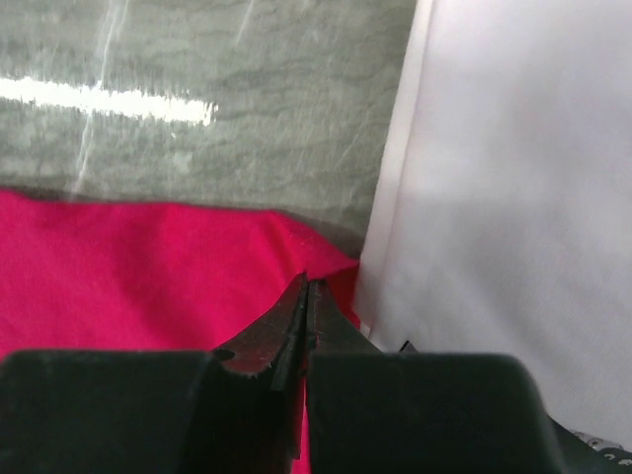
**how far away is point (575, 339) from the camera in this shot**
4.3 inches

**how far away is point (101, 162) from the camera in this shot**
5.8 inches

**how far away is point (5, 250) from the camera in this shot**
6.0 inches

